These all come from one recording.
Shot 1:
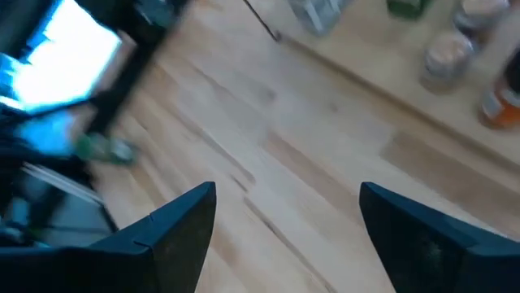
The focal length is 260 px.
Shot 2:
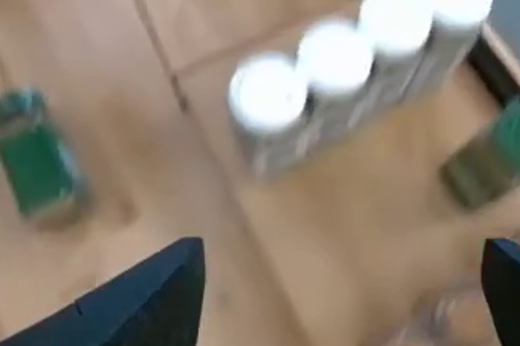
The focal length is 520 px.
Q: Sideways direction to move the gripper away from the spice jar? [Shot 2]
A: Right
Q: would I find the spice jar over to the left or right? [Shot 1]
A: Right
